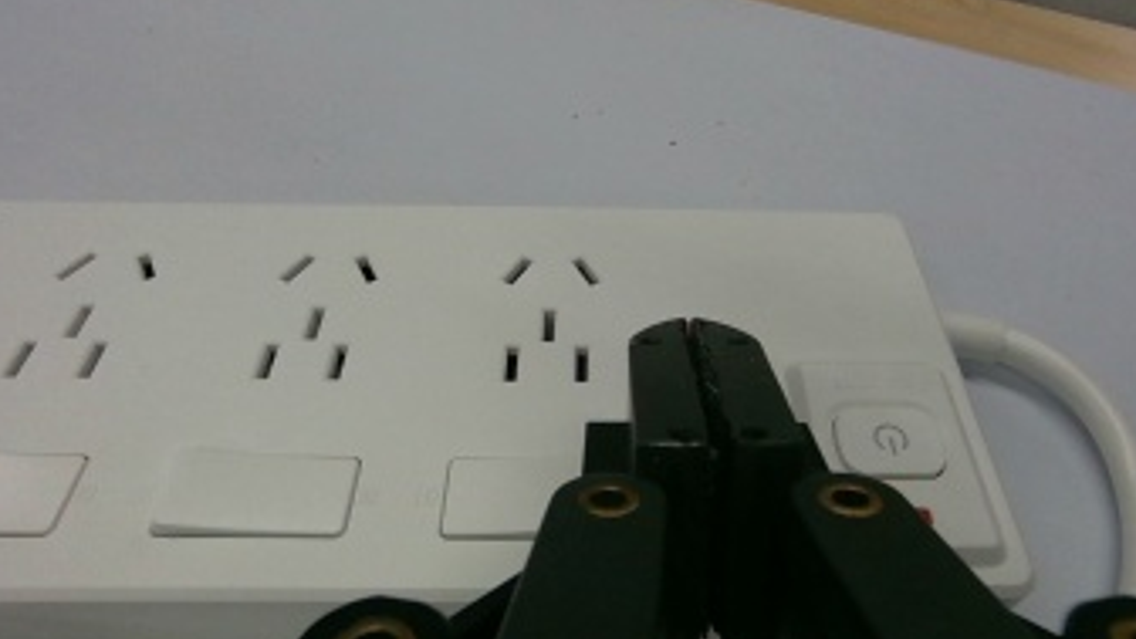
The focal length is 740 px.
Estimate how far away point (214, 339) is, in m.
0.134
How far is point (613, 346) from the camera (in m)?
0.136
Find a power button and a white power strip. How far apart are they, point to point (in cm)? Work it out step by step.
Power button: at (887, 434), depth ≈ 12.3 cm
White power strip: at (255, 400), depth ≈ 12.6 cm
Offset across the image ≈ 10.7 cm
Depth offset = 12.6 − 12.3 = 0.3 cm
Straight-line distance = √(offset across the image² + depth offset²) = √(10.7² + 0.3²) = 10.7 cm
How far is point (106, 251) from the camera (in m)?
0.147
